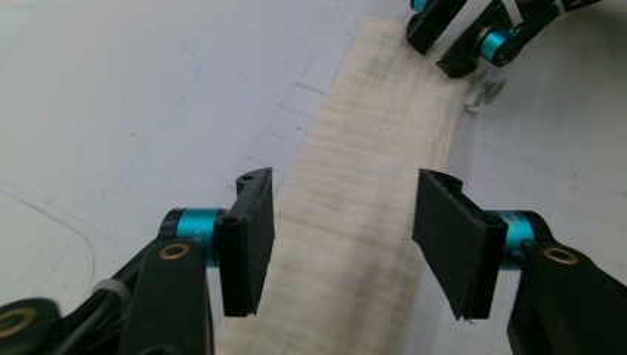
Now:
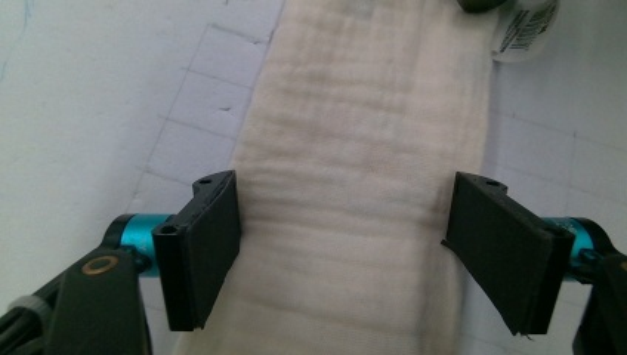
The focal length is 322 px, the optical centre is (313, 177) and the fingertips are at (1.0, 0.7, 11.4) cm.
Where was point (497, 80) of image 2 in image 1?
[472, 123]
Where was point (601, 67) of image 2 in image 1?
[546, 118]
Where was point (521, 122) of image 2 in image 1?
[489, 149]
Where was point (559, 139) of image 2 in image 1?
[517, 162]
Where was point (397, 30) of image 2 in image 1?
[400, 86]
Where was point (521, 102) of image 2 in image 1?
[489, 138]
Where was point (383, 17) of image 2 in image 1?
[393, 79]
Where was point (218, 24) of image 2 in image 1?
[299, 83]
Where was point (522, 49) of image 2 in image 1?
[488, 104]
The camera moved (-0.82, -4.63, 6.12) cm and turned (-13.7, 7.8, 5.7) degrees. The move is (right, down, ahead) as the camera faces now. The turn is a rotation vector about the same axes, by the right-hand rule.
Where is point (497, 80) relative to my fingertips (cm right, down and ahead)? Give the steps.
Same point in image 1: (472, 123)
Lens distortion: small
Without the rotation = (472, 123) rotated by (13.7, -7.8, -5.7) degrees = (420, 30)
Shift in x = 420 − 497 = -77 px
Pixels from centre = 420 − 313 = 107 px
Depth = (focal length × move right − pixels from centre × move ahead) ÷ shift = (322 × (-0.82) − 107 × 6.12) ÷ (-77) = (-264.04 − 654.84) ÷ (-77) = -918.88 ÷ (-77) = 11.9 cm
Right of the camera = (x − centre x) × depth ÷ focal length = (497 − 313) × 11.9 ÷ 322 = 6.8 cm
Down from the camera = (y − centre y) × depth ÷ focal length = (80 − 177) × 11.9 ÷ 322 = -3.6 cm
From the fingertips = (right, down, depth) − fingertips = (6.8, -3.6, 11.9) − (1.0, 0.7, 11.4) = (5.8, -4.3, 0.5) cm
Would closing now pinch that exact spot? no
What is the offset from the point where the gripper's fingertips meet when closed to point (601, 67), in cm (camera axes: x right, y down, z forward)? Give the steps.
Same point in image 1: (546, 118)
Lens distortion: small
Without the rotation = (546, 118) rotated by (13.7, -7.8, -5.7) degrees = (490, 21)
Shift in x = 490 − 601 = -111 px
Pixels from centre = 490 − 313 = 177 px
Depth = (focal length × move right − pixels from centre × move ahead) ÷ shift = (322 × (-0.82) − 177 × 6.12) ÷ (-111) = (-264.04 − 1083.24) ÷ (-111) = -1347.28 ÷ (-111) = 12.1 cm
Right of the camera = (x − centre x) × depth ÷ focal length = (601 − 313) × 12.1 ÷ 322 = 10.8 cm
Down from the camera = (y − centre y) × depth ÷ focal length = (67 − 177) × 12.1 ÷ 322 = -4.1 cm
From the fingertips = (right, down, depth) − fingertips = (10.8, -4.1, 12.1) − (1.0, 0.7, 11.4) = (9.8, -4.8, 0.7) cm
Would closing now pinch that exact spot? no
